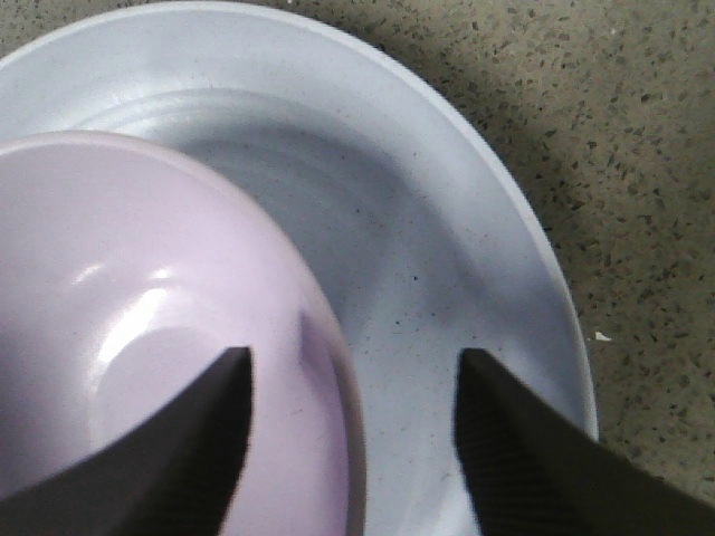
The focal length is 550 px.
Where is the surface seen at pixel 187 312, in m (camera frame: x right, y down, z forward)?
(-0.048, 0.017, 0.155)

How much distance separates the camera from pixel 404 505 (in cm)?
13.4

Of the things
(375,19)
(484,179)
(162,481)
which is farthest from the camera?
(375,19)

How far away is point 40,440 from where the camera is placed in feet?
0.51

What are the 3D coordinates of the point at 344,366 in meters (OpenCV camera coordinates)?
(-0.002, 0.021, 0.100)

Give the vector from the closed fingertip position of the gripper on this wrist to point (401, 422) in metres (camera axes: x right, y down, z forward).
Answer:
(0.011, 0.013, 0.017)

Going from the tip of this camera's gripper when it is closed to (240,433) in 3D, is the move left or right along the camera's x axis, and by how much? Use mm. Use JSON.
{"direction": "left", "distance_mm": 22}

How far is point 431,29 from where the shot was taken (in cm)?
16.4

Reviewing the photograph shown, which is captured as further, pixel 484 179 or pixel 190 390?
pixel 484 179

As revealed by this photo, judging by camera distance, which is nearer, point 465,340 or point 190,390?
point 190,390

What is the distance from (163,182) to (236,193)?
2.2 centimetres

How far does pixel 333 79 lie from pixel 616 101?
0.248 ft

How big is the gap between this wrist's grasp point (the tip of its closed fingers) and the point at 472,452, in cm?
2.8

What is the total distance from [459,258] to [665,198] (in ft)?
0.18

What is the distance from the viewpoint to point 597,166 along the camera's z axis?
14.7 cm

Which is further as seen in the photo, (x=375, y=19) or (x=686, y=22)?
(x=375, y=19)

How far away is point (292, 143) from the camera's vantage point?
0.16 m

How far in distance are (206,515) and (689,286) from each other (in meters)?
0.12

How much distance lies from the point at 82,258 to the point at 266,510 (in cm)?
8.2

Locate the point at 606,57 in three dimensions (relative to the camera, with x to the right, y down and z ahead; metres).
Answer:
(0.067, -0.053, 0.152)

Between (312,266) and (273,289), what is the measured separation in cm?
3.5

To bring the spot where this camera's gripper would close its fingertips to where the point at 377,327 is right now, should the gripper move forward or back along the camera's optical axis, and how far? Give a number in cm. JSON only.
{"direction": "forward", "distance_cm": 2.8}

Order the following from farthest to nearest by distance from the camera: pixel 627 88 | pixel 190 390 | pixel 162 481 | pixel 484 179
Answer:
pixel 627 88 → pixel 484 179 → pixel 190 390 → pixel 162 481

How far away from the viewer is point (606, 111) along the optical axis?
14.9 centimetres

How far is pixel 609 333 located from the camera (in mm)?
139

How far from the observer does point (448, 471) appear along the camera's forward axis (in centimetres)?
13.2

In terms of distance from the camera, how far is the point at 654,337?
0.448 feet
